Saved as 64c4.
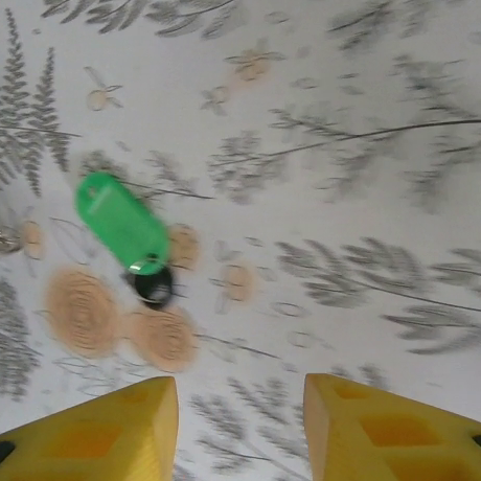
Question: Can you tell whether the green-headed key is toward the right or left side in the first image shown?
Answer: left

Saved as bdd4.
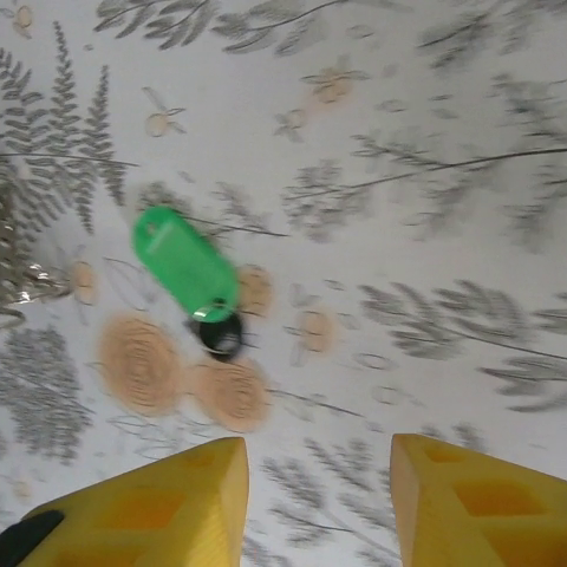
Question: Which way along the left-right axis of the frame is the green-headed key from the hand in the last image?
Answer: left

